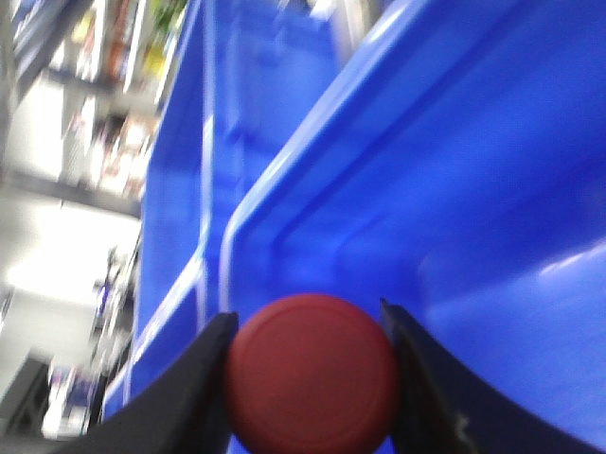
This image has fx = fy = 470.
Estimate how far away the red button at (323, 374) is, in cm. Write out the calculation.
Physical size ≈ 3.6 cm
Endpoints: (225, 374), (398, 374)
Apparent size = 398 - 225 = 173 px
Depth = focal length · physical size / apparent size = 470 · 3.6 / 173 = 9.8 cm
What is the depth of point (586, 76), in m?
0.189
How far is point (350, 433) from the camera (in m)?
0.091
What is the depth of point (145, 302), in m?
0.736
